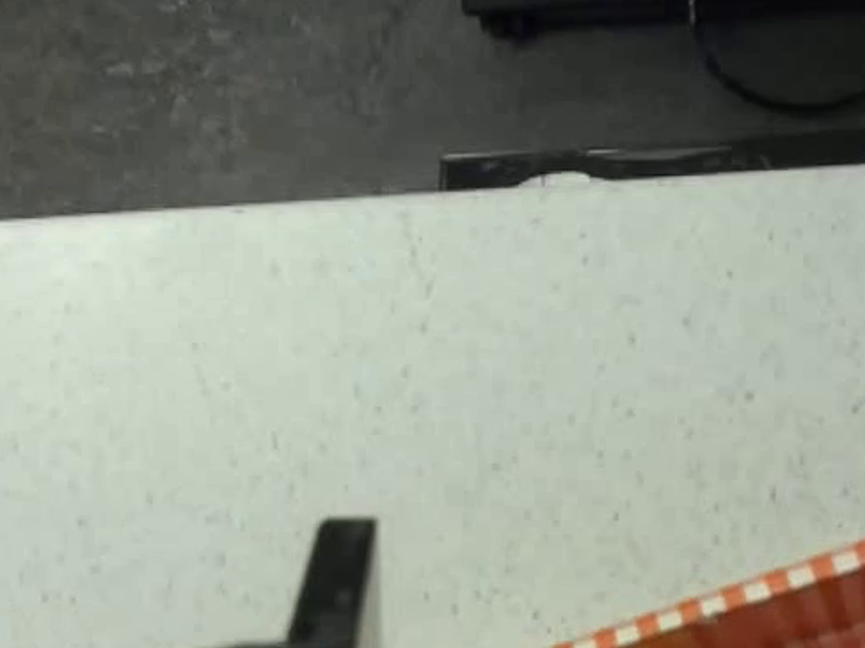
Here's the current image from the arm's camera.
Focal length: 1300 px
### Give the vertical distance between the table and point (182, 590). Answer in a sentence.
It's 0 millimeters up.

